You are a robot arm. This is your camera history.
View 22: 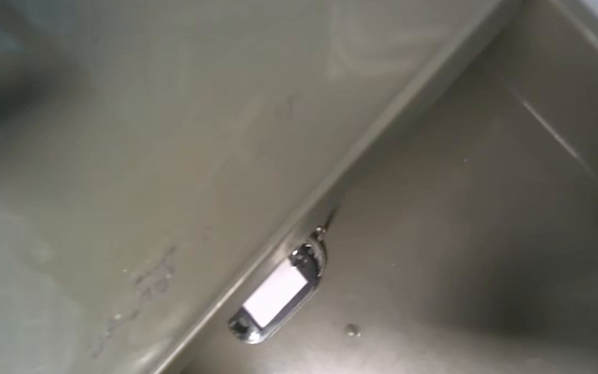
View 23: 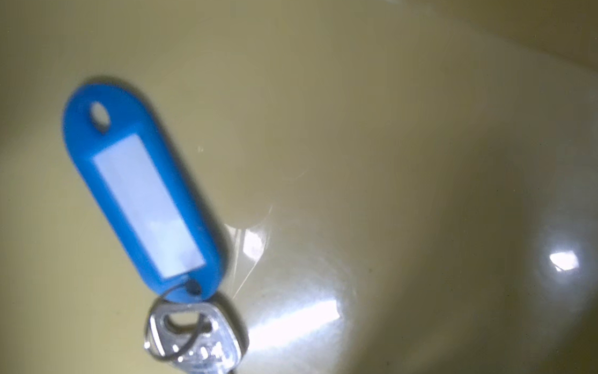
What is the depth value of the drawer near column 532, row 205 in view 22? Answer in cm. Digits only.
10.8
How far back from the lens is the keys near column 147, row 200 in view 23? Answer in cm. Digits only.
8.9
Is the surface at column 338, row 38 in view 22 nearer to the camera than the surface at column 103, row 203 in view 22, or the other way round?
surface at column 338, row 38 in view 22
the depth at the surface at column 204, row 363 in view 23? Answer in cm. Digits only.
10.0
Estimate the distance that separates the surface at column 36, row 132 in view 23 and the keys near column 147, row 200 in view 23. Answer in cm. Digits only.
3.4
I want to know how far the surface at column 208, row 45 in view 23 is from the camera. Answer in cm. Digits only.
8.3
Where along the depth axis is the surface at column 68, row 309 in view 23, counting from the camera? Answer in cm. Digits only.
11.4
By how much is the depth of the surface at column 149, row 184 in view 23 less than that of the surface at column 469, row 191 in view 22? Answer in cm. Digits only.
2.9
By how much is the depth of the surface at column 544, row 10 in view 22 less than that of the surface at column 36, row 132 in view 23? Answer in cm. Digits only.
3.2
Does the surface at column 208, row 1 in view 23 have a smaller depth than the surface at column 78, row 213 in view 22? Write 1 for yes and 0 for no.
1
